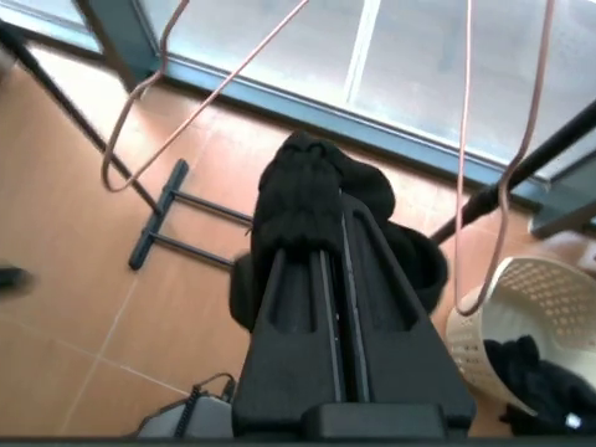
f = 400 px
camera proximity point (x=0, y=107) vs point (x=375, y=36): point (x=375, y=36)
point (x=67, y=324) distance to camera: 1.24 m
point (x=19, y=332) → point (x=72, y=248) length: 0.29 m
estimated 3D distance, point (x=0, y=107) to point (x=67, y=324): 0.87 m
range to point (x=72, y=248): 1.31 m
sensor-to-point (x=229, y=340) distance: 1.24 m
